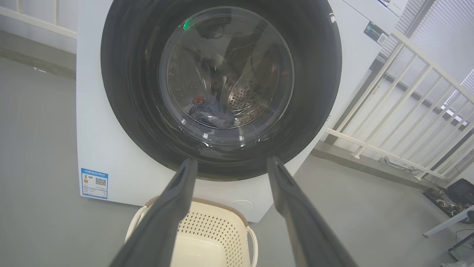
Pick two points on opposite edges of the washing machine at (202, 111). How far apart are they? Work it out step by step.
Actual span: about 61.8 cm
Opposite edges: (76, 111), (341, 111)
Span in the image = 341 - 76 = 265 px
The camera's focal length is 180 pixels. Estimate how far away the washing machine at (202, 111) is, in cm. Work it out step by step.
Distance = focal length * actual span / span in the image = 180 * 61.8 / 265 = 42.0 cm
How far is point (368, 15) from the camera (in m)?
0.352
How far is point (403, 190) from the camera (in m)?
1.715
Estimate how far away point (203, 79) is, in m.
0.403
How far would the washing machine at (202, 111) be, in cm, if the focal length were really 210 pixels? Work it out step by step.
Distance = focal length * actual span / span in the image = 210 * 61.8 / 265 = 49.0 cm
